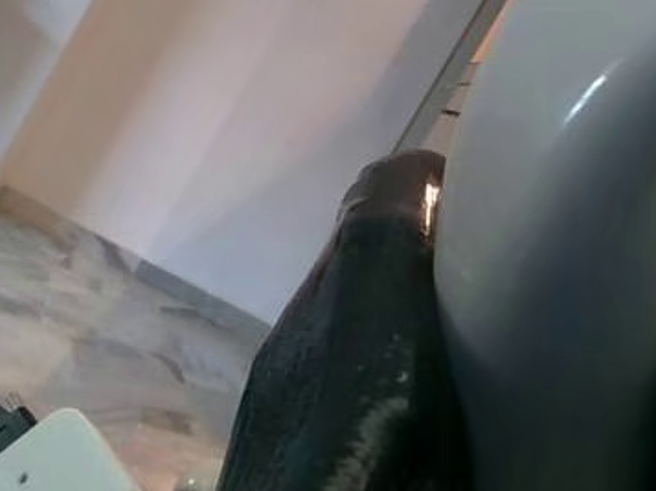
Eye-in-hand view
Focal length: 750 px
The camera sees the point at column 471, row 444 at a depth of 63 millimetres.
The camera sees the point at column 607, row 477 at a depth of 64 millimetres.
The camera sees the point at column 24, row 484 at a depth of 208 millimetres.
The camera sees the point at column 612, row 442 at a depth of 62 millimetres.
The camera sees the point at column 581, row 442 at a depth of 61 millimetres.
